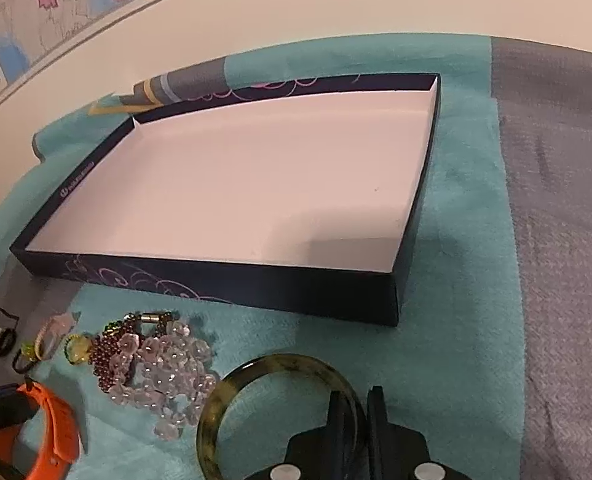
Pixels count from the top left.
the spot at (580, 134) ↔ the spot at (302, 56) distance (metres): 0.249
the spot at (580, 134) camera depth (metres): 0.200
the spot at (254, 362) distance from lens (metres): 0.139
